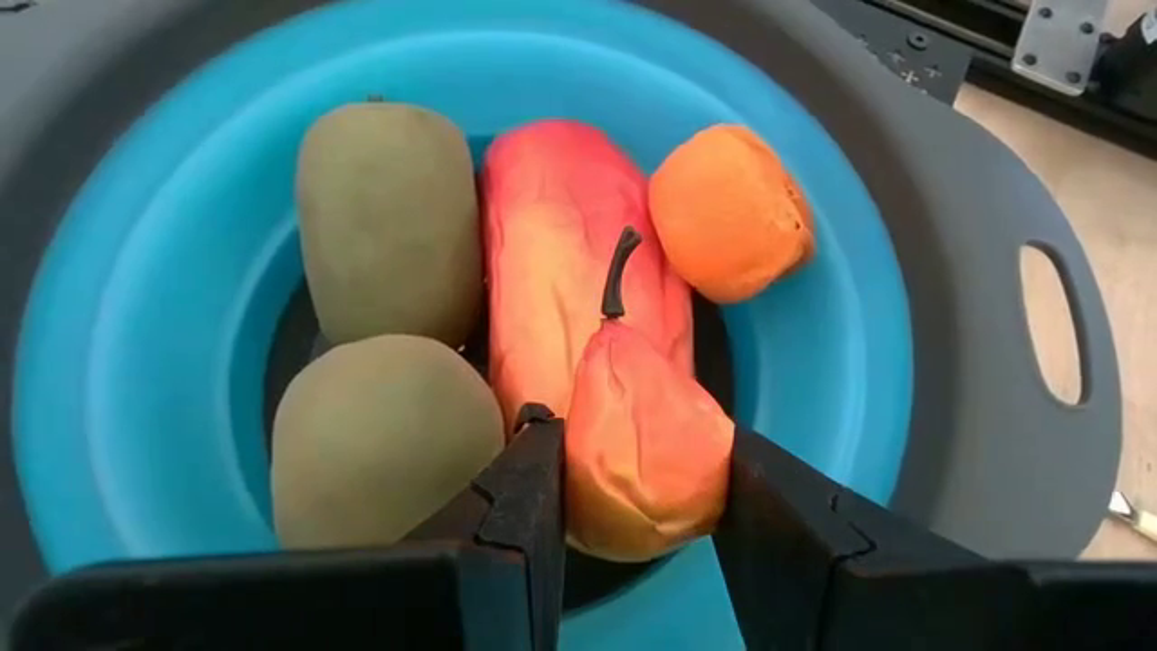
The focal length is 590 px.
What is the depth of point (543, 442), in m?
0.09
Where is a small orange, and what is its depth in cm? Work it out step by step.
Position in the image: (727, 210)
Opposite edges: (675, 148), (776, 279)
Size in the image = √((776 − 675)² + (279 − 148)²) = 165 px
Actual size ≈ 3.8 cm
Distance = focal length × actual size ÷ size in the image = 590 × 3.8 ÷ 165 = 13.6 cm
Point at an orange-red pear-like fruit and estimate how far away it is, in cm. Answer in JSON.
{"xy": [642, 434], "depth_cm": 8.6}
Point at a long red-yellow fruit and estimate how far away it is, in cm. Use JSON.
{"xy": [552, 255], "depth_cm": 13.7}
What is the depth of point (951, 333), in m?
0.11
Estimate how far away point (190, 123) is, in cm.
13.9
